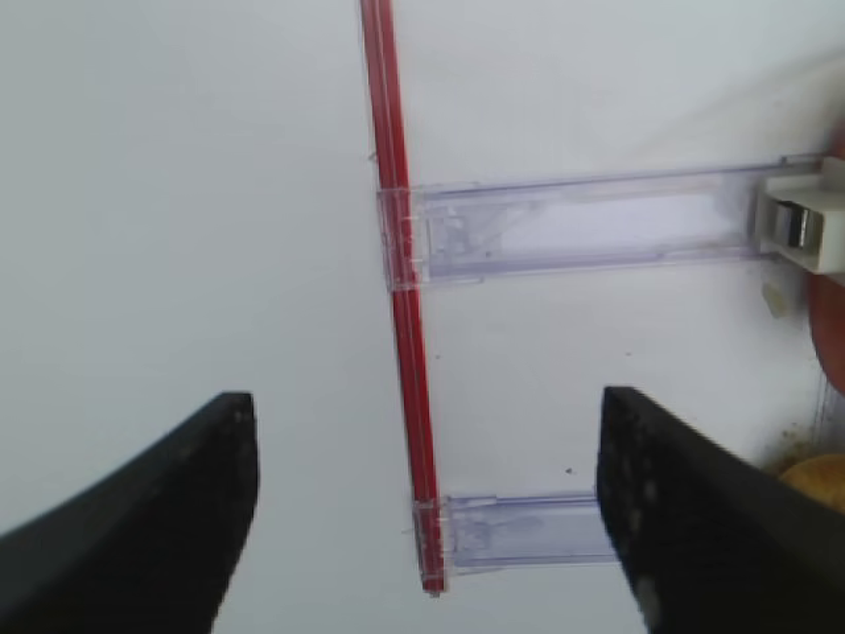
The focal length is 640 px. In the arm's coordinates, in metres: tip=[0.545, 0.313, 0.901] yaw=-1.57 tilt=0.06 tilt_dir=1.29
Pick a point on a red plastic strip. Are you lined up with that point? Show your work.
Red plastic strip: pixel (398, 278)
Where the gripper would land: (443, 239)
Gap right in the image ≈ -0.017 m
Gap up in the image ≈ -0.015 m
Image right, in the arm's axes = (cos(yaw), sin(yaw)) = (cos(-1.57), sin(-1.57)) = (0.001, -1.000)
Image up, in the arm's axes = (-sin(yaw), cos(yaw)) = (1.000, 0.001)
Move = gap right × image right + gap up × image up = -0.017 × (0.001, -1.000) + (-0.015) × (1.000, 0.001) = (-0.015, 0.017) m
Goal = tip + move = (0.545, 0.313) + (-0.015, 0.017) = (0.530, 0.330) m
Length of the move = √((-0.015)² + 0.017²) = 0.023 m
Lined up (within 0.02 m)? 0.023 ≥ 0.02, so no
